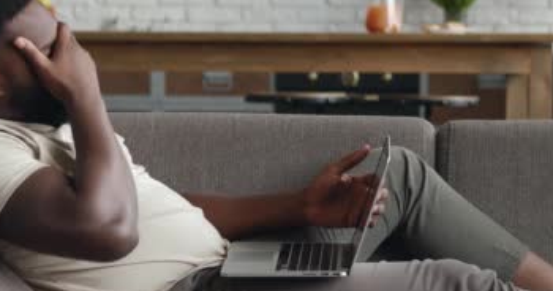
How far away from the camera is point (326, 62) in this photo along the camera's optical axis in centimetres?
508

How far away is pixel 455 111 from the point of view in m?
5.81

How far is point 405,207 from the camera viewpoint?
8.10ft

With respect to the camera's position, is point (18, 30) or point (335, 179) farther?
point (335, 179)

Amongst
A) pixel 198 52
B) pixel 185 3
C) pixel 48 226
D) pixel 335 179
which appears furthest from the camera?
pixel 185 3

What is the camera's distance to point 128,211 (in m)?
1.89

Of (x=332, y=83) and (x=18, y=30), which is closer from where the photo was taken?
(x=18, y=30)

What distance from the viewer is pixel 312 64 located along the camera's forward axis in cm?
507

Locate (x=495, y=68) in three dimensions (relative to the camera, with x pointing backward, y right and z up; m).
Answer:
(-5.05, 0.87, 0.30)

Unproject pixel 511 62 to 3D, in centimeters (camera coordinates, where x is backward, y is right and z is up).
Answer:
(-503, 93, 33)

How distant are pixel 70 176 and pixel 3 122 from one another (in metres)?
0.14

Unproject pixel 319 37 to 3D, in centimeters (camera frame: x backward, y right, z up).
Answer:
(-500, 17, 43)

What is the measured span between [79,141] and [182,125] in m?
0.75

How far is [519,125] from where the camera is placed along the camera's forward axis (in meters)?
2.65

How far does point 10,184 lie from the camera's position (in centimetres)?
186

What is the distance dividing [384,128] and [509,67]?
8.17 ft

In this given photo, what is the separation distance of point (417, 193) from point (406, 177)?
4 centimetres

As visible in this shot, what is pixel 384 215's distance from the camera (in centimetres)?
246

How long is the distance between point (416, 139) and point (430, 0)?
3731mm

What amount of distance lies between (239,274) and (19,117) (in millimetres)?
445

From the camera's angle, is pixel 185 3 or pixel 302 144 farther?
pixel 185 3

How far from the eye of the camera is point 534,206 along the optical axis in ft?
8.57

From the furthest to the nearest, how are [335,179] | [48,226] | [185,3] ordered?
[185,3] > [335,179] > [48,226]
